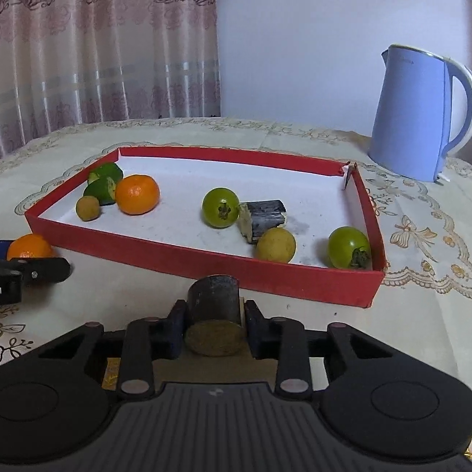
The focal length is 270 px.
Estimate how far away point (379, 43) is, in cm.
65.6
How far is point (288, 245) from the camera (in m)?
0.190
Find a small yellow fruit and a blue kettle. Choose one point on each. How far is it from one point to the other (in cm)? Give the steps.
Small yellow fruit: at (276, 244), depth ≈ 18.9 cm
Blue kettle: at (412, 145), depth ≈ 34.0 cm
Gap across the image ≈ 32.3 cm
Depth gap = 34.0 - 18.9 = 15.1 cm
Distance = √(gap across the image² + depth gap²) = √(32.3² + 15.1²) = 35.7 cm
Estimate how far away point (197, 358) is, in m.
0.141
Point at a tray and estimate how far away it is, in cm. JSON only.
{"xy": [323, 194], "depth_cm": 29.3}
